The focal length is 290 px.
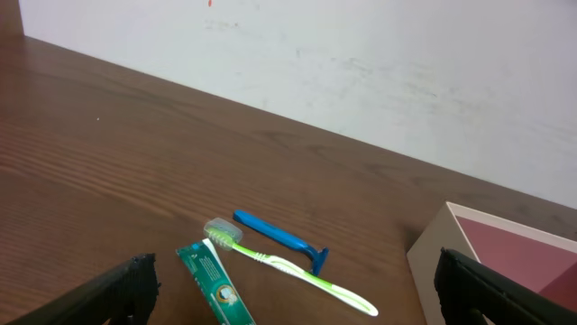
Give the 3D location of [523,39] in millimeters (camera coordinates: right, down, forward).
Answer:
(408, -217, 508)

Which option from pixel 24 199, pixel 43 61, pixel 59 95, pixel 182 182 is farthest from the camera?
pixel 43 61

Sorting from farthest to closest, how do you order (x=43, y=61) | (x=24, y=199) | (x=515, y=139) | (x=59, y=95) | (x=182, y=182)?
(x=515, y=139) → (x=43, y=61) → (x=59, y=95) → (x=182, y=182) → (x=24, y=199)

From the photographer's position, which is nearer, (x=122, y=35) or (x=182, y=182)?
(x=182, y=182)

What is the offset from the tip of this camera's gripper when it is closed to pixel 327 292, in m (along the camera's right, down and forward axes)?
(0.038, 0.094, 0.194)

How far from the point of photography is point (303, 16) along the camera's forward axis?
1.703 feet

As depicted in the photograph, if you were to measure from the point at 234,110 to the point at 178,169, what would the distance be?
0.226 metres

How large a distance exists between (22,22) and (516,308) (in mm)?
818

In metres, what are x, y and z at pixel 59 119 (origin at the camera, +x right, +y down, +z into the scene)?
(-0.314, -0.059, 0.392)

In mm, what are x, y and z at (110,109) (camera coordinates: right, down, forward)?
(-278, -83, 448)

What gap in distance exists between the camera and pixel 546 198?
0.667 m

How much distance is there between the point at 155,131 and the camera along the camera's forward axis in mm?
436

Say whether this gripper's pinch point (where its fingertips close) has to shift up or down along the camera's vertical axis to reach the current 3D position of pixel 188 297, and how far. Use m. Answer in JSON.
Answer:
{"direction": "down", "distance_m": 0.079}

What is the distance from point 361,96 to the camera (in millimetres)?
582

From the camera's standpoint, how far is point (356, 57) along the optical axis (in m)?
0.545

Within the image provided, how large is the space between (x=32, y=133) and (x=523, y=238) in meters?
0.605

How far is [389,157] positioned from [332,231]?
300mm

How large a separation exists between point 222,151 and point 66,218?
0.703 feet

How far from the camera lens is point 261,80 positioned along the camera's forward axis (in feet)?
1.917

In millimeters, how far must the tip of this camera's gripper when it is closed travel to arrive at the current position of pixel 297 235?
255

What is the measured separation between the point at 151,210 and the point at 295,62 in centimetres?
38.2

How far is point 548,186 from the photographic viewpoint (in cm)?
65.2

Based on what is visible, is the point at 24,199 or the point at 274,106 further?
the point at 274,106

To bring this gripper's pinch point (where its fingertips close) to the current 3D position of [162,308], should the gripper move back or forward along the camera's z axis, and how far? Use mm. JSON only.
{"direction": "forward", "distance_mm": 137}

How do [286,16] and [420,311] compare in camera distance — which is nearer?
[420,311]

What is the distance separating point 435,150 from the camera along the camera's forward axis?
0.629 metres

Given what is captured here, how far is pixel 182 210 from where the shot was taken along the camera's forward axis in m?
0.324
